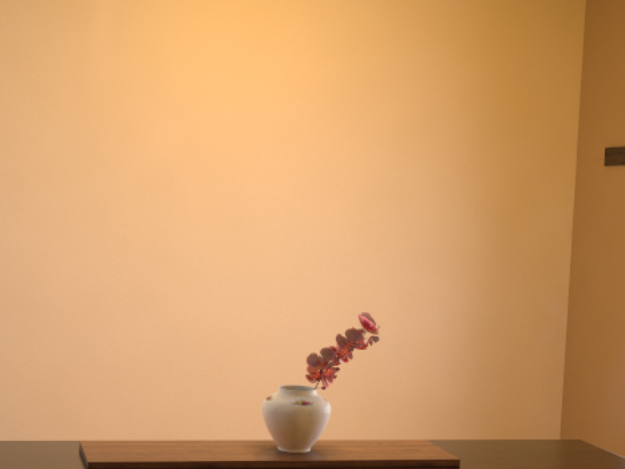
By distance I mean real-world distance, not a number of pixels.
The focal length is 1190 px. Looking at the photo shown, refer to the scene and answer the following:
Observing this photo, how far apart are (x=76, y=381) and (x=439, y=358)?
210 cm

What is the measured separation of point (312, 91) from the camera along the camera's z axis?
672 centimetres

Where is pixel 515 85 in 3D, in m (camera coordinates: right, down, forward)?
(1.21, -0.89, 7.06)

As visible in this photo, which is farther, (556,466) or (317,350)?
(317,350)

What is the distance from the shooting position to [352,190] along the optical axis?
6.81 metres

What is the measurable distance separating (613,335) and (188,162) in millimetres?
2575

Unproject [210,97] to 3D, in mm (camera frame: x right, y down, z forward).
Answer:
(-561, -758, 6574)

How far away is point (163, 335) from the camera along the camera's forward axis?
6547mm

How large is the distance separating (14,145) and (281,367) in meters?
1.91

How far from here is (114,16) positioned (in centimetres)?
642

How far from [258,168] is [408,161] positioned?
35.2 inches

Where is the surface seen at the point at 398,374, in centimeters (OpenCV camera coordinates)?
(50, 82, 692)

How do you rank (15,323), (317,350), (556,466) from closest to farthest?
(556,466) < (15,323) < (317,350)

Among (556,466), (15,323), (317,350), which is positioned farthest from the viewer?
(317,350)

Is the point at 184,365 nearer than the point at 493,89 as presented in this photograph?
Yes

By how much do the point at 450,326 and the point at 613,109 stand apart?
1.57 metres

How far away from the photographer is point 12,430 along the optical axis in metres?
6.35

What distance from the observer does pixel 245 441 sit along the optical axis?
10.9ft

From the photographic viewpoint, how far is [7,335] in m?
6.33

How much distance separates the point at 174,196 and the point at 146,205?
16cm

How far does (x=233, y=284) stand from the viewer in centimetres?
664

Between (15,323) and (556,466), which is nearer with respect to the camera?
(556,466)

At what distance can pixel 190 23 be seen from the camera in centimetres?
653
